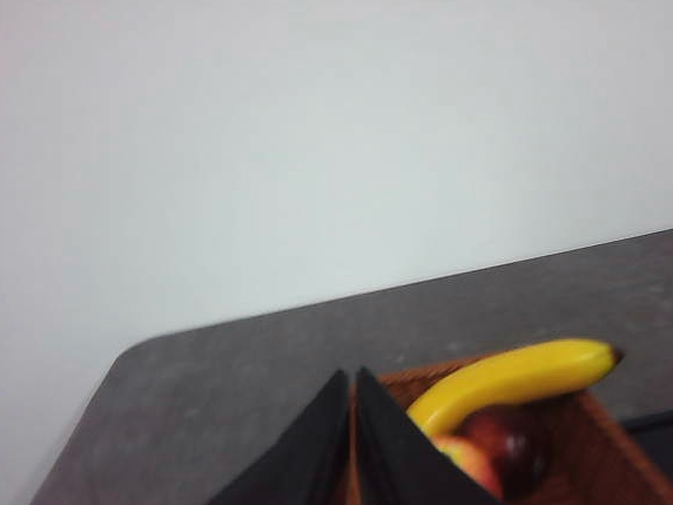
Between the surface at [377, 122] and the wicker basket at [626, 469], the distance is 49.7cm.
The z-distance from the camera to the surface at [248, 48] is 65.5cm.
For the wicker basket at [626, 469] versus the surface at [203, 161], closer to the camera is the wicker basket at [626, 469].
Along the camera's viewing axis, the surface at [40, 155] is 66.7cm out.
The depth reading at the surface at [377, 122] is 70.3cm.
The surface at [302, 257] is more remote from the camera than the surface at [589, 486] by 38.3cm.
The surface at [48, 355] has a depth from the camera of 74.7cm.
